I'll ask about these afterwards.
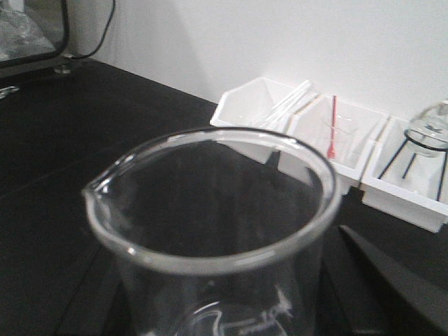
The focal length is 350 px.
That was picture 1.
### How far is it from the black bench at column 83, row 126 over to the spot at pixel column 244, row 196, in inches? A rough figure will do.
29

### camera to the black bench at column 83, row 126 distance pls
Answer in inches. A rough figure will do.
31

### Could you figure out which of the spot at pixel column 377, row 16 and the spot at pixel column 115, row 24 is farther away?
spot at pixel column 115, row 24

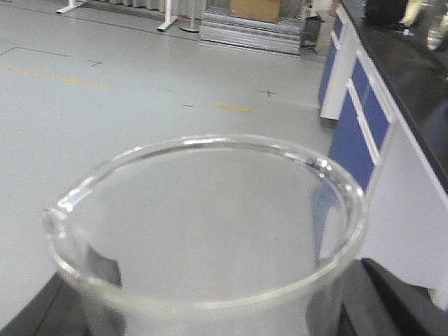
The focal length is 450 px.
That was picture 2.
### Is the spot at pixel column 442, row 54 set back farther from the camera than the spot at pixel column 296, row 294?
yes

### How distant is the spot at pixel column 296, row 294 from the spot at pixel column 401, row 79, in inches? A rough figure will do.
56

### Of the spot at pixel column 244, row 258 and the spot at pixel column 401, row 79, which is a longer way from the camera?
spot at pixel column 401, row 79

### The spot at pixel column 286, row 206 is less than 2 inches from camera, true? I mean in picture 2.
no

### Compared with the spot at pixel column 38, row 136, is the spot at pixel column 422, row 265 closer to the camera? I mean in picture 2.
yes

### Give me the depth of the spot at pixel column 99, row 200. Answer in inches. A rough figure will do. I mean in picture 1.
4

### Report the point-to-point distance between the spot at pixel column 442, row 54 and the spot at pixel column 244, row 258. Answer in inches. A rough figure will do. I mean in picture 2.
62

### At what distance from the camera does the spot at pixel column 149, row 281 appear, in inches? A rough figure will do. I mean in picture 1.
3

